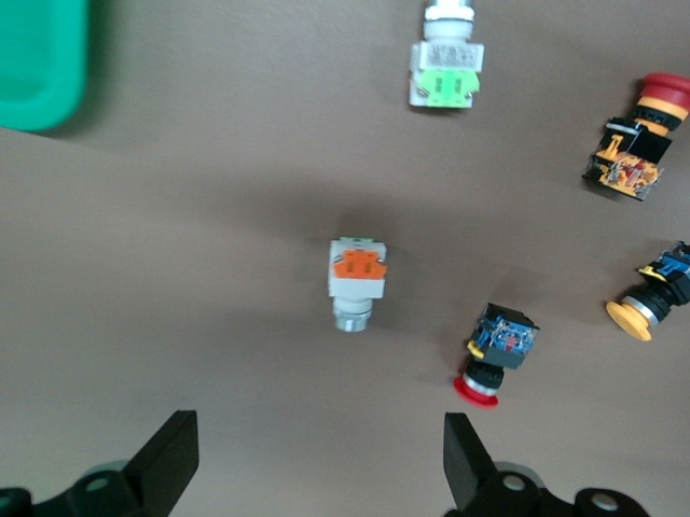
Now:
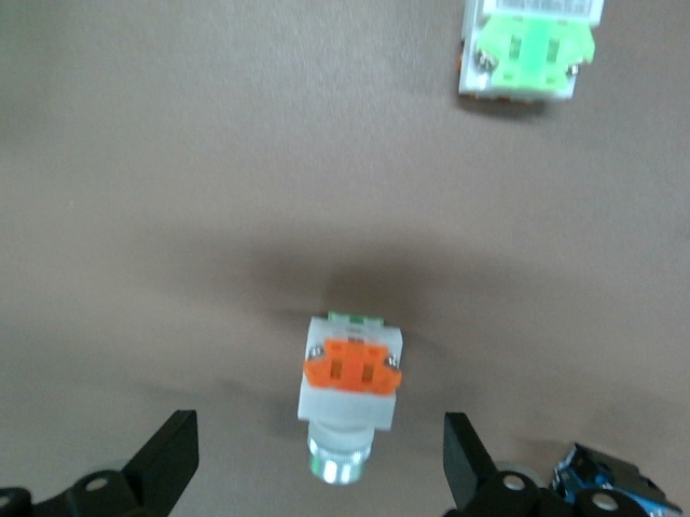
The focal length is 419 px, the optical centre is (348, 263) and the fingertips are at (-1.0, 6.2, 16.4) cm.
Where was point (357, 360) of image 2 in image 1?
[361, 261]
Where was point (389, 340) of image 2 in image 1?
[378, 249]
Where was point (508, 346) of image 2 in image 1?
[446, 248]
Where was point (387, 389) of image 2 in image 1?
[379, 276]
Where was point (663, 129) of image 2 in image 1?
[527, 117]
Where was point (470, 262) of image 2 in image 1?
[422, 201]
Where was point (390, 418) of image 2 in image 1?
[381, 292]
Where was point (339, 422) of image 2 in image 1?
[352, 297]
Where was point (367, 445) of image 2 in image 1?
[368, 308]
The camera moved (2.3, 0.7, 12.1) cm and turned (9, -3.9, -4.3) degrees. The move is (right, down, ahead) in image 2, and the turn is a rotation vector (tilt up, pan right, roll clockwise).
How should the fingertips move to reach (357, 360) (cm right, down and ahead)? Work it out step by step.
Same point in image 1: (361, 261)
Lens distortion: small
Without the rotation = (361, 261) rotated by (-9, 3.9, 4.3) degrees = (388, 330)
Parallax in x = 388 - 357 = 31 px
Pixels from centre = 388 - 348 = 40 px
Depth = (focal length * move right - pixels from centre * move ahead) / parallax = (419 * 2.3 - 40 * 12.1) / 31 = (963.7 - 484) / 31 = 479.7 / 31 = 15.5 cm
Right of the camera = (x - centre x) * depth / focal length = (357 - 348) * 15.5 / 419 = 0.3 cm
Down from the camera = (y - centre y) * depth / focal length = (360 - 263) * 15.5 / 419 = 3.6 cm
Offset = (right, down, depth) - fingertips = (0.3, 3.6, 15.5) - (-1.0, 6.2, 16.4) = (1.3, -2.6, -0.9) cm
If I closed now, would that point be between the fingertips? no
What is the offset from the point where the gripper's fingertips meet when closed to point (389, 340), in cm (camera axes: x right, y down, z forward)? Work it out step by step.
Same point in image 1: (378, 249)
Lens distortion: small, but the point shifts too little to triangulate reliably
Depth: about 16.0 cm
Right of the camera = (x - centre x) * depth / focal length = (389 - 348) * 16.0 / 419 = 1.6 cm
Down from the camera = (y - centre y) * depth / focal length = (340 - 263) * 16.0 / 419 = 2.9 cm
Offset = (right, down, depth) - fingertips = (1.6, 2.9, 16.0) - (-1.0, 6.2, 16.4) = (2.6, -3.3, -0.4) cm
If I closed now, would that point be between the fingertips? no
